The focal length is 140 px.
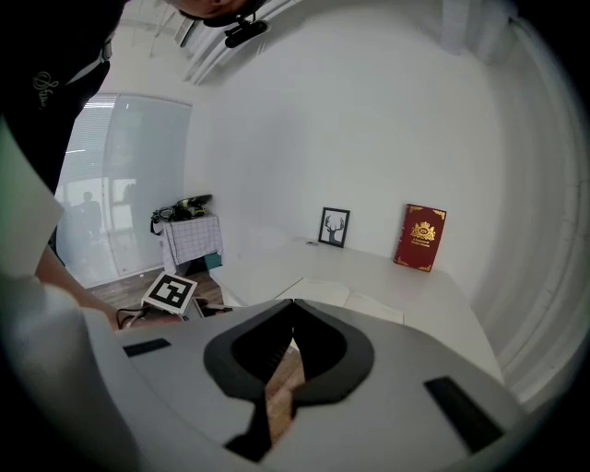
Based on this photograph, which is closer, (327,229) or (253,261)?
(253,261)

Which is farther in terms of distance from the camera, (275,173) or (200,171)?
(200,171)

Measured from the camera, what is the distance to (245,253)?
4.276 ft

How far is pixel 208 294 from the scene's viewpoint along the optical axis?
140.4cm

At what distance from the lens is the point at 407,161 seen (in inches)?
19.27

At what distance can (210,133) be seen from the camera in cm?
143.4

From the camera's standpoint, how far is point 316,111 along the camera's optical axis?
673 mm

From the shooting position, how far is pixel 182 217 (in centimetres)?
142.6

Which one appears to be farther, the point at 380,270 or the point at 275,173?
the point at 275,173

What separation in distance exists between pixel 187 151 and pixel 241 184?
4.743 feet

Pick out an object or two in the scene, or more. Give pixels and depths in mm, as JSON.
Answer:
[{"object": "notebook", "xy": [350, 300], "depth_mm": 311}]

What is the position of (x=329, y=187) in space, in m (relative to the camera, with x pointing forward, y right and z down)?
(0.732, 0.188, -0.250)

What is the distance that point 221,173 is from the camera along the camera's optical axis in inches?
53.51

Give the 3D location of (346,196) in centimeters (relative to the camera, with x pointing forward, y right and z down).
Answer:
(69.0, 26.5, -18.9)

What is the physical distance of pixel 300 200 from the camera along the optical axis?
850 millimetres

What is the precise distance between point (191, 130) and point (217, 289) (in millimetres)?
2289

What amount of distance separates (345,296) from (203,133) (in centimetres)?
242.8

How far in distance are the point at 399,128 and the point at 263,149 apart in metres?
0.89
